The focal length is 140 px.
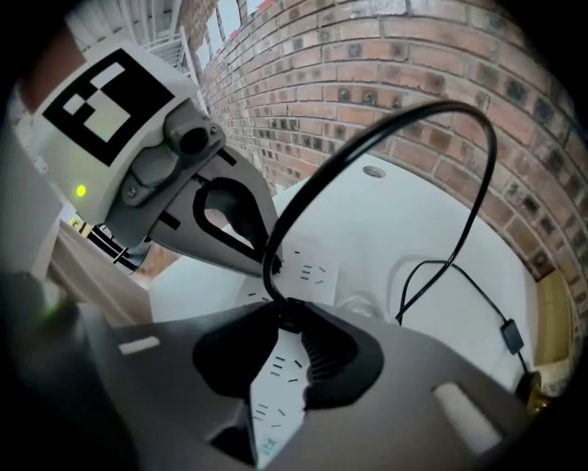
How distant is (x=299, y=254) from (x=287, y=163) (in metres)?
0.672

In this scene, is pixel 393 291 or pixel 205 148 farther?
pixel 393 291

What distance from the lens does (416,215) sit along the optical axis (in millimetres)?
199

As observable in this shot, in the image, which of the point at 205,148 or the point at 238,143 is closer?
the point at 205,148

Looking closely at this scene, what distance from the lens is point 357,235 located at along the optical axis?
0.190 meters

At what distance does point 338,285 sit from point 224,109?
1374mm

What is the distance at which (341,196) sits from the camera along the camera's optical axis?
0.802ft

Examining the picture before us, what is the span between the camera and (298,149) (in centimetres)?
56.8

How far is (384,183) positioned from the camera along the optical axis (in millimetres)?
261

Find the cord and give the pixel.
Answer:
[387,124]

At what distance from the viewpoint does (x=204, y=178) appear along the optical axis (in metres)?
0.087

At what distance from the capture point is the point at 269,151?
74.5 centimetres

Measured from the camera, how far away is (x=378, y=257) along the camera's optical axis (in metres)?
0.165

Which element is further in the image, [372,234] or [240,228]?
[372,234]

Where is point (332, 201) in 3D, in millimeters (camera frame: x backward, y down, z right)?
(-239, -57, 69)

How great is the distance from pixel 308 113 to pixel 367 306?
0.581 m

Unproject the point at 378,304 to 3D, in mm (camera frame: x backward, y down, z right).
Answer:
(-131, 79, 94)

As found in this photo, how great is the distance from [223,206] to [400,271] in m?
0.219
